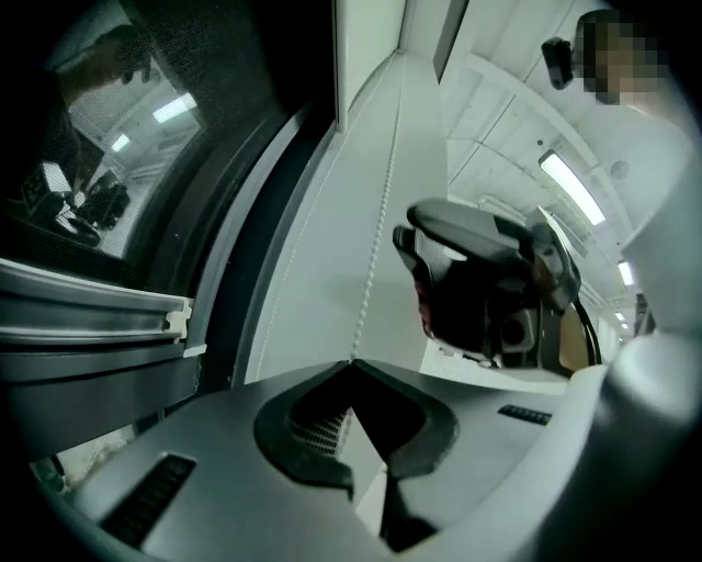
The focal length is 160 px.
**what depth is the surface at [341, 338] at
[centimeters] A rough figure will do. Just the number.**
21

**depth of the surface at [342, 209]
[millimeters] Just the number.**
243

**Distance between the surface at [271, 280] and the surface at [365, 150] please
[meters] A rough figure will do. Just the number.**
0.29

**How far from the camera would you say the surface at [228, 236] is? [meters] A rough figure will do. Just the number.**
0.16

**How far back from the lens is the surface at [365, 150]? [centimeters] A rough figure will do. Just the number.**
27

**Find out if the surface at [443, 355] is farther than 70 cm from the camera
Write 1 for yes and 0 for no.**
1

